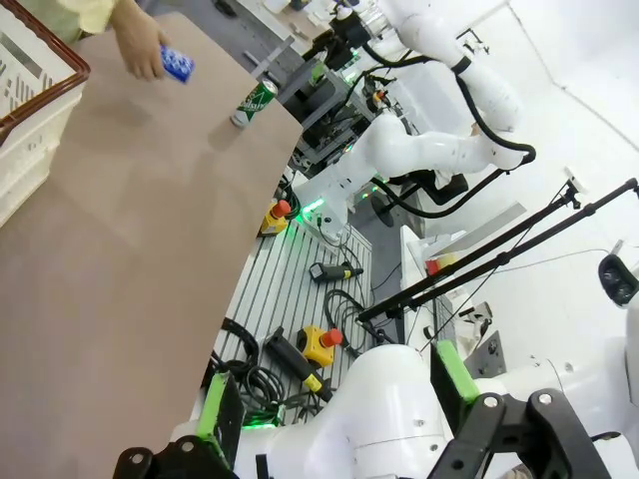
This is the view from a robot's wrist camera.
(1) Tell me the distance from the viewpoint to the green can at (255, 103).
Solution: Maybe 890 millimeters.
(2) Along the viewing direction, how far away is point (20, 249)?
Solution: 355 millimeters, roughly.
(3) Of the table at (121, 250) and the blue can at (177, 65), which sits deeper in the scene?
Solution: The blue can lies farther out.
(4) camera distance: point (62, 108) less than point (172, 342)?
Solution: Yes.
(5) Point (308, 298) farther than point (16, 265) by?
Solution: Around 536 millimeters, I think.
(6) Which one is more in the foreground, point (502, 50) or point (30, 151)?
Solution: Looks like point (30, 151).
